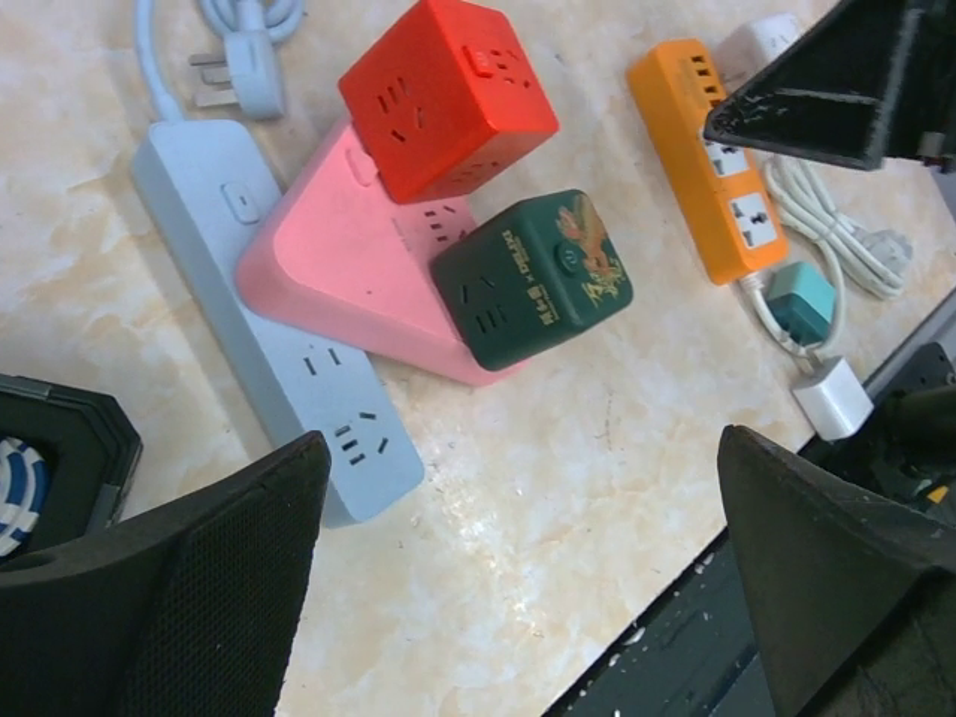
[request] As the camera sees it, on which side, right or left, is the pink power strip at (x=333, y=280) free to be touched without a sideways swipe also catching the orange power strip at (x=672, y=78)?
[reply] left
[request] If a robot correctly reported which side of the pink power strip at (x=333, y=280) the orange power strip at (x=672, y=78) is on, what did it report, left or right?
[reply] right
